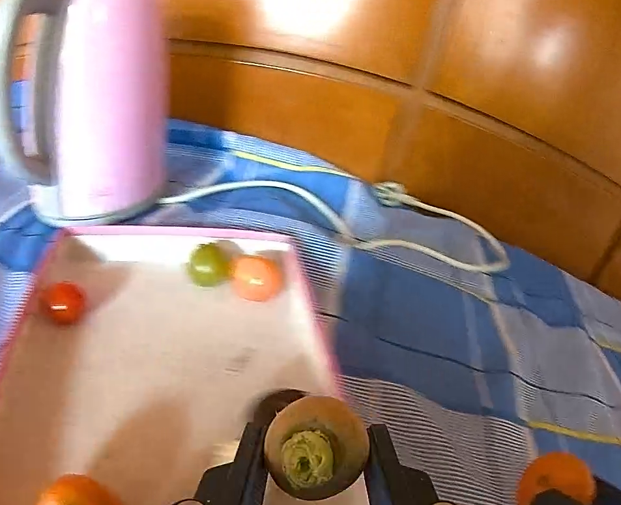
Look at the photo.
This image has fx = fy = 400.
range the red tomato @ (62, 302) to the pink kettle @ (89, 90) (centimetres): 17.4
the pink tray @ (161, 358) distance to camera (centimetres): 23.2
depth of the pink kettle @ (89, 90) (centimetres): 27.4
distance between the green fruit @ (208, 264) and the pink tray @ (161, 358) (centimetres): 8.0
the carrot @ (316, 453) / the surface at (152, 416) distance (centimetres): 13.8
